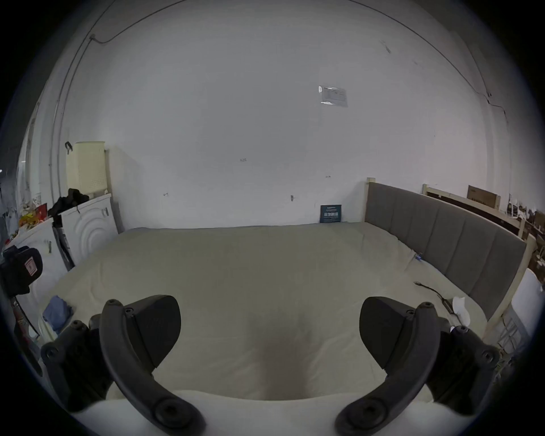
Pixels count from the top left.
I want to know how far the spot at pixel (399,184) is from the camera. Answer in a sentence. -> The depth of the spot at pixel (399,184) is 114.8 cm.
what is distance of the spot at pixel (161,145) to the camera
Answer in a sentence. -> The depth of the spot at pixel (161,145) is 96.4 cm.
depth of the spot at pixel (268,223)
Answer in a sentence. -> The spot at pixel (268,223) has a depth from the camera of 119.1 cm.
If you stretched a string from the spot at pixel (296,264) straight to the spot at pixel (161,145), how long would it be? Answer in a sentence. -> The 3D distance between the spot at pixel (296,264) and the spot at pixel (161,145) comes to 125.7 cm.
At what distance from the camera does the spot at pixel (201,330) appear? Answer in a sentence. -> As far as I can tell, the spot at pixel (201,330) is 35.0 cm from the camera.
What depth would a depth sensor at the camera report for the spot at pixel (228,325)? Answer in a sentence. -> From where the picture was taken, the spot at pixel (228,325) is about 37.9 cm away.
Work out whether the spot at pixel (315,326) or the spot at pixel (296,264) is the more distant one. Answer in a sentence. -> In this photo, of the spot at pixel (315,326) and the spot at pixel (296,264), the more distant one is the spot at pixel (296,264).
